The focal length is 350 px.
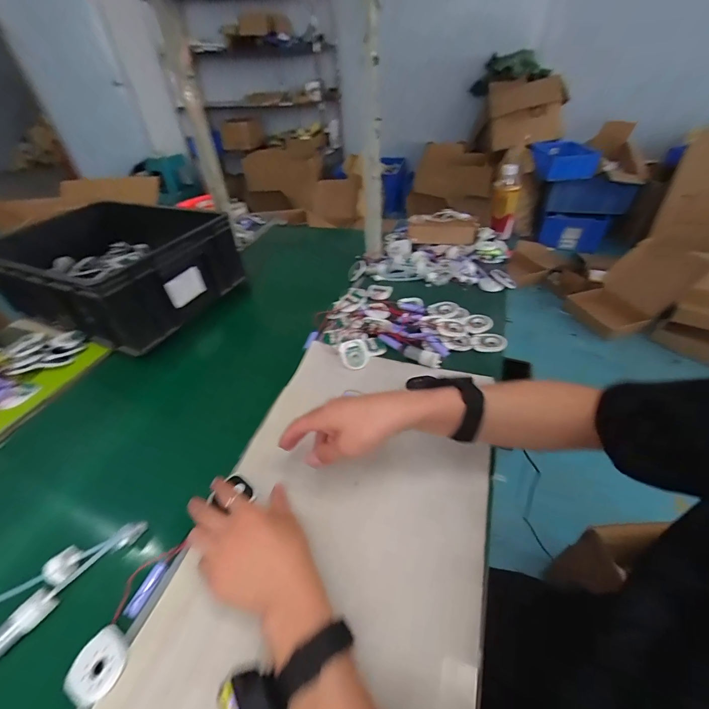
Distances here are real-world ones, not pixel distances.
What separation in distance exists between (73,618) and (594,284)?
2711 millimetres

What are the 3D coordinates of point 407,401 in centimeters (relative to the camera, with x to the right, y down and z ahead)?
(5.9, 5.3, 38.8)

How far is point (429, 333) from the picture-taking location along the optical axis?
66.9cm

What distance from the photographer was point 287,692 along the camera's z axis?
25.9 cm

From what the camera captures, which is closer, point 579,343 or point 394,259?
point 394,259

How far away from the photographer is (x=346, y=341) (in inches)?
25.93

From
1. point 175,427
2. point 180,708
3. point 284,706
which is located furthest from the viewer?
point 175,427

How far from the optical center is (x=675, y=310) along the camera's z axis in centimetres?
189.0

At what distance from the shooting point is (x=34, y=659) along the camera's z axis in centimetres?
39.0

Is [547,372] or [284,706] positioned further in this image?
[547,372]

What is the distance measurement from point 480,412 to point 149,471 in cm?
82.7

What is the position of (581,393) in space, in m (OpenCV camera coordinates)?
(0.258, 0.044, 0.395)

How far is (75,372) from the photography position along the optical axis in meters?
0.69

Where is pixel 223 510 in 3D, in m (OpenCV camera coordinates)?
(-0.139, 0.164, 0.366)

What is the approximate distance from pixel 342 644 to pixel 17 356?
811mm

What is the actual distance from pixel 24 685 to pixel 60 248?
99.6cm

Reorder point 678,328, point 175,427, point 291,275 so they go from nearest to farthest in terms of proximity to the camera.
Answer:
point 175,427, point 291,275, point 678,328

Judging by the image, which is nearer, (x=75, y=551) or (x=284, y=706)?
(x=284, y=706)

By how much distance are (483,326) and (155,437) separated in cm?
83.5

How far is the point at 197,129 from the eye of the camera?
0.90m

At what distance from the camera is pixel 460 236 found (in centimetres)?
86.4

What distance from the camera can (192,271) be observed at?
2.532 feet

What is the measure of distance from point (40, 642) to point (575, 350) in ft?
7.34
